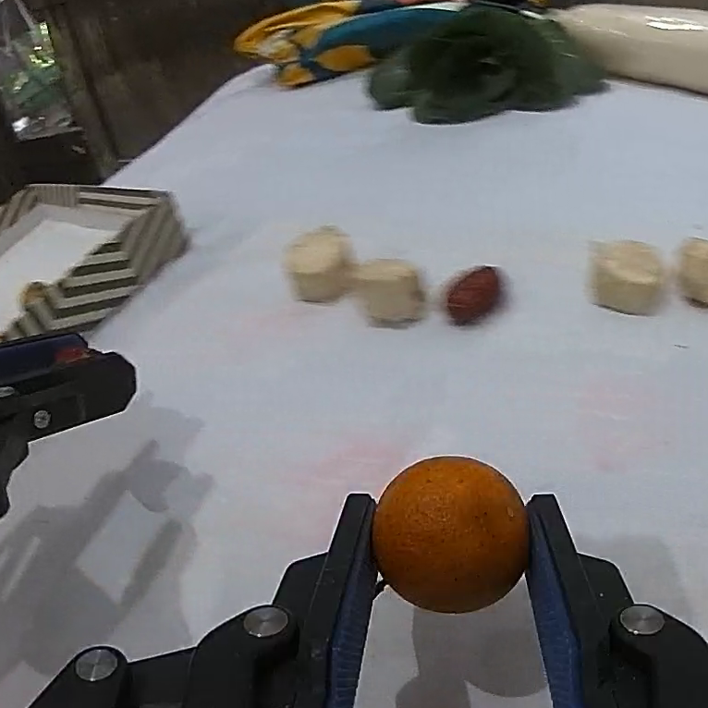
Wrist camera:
[request] Which half of the frame is the better place to drop a tool that must not touch the small brown fruit at (473, 294), left or right?
[reply] Left.
[request] If the image were flipped top to bottom before planning, on which side, left or right, would the small brown fruit at (473, 294) appear?
[reply] Right.
